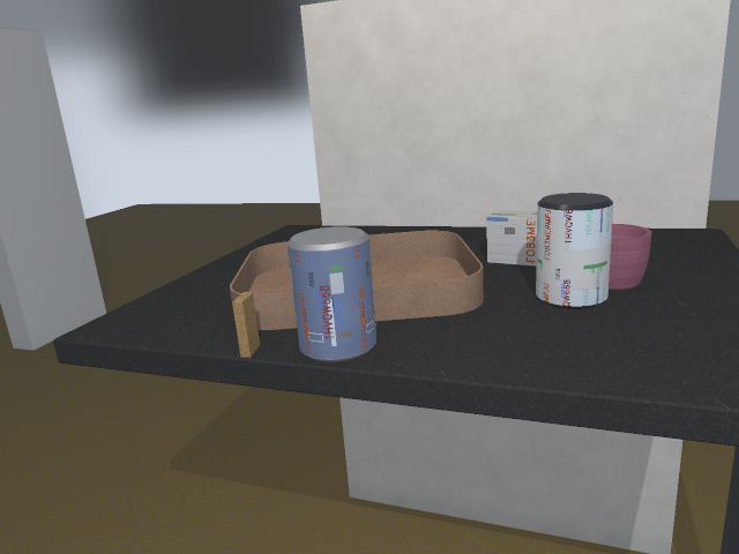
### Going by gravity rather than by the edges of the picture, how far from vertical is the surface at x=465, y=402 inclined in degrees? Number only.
0

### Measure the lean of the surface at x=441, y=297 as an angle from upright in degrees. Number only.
0

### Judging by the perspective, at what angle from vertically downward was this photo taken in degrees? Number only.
72

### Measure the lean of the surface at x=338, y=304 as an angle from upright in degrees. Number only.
0

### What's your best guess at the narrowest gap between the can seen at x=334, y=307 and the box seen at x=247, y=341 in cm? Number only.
4

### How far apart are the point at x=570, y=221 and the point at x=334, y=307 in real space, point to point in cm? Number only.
25

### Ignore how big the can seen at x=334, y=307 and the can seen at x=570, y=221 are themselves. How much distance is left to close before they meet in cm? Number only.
19

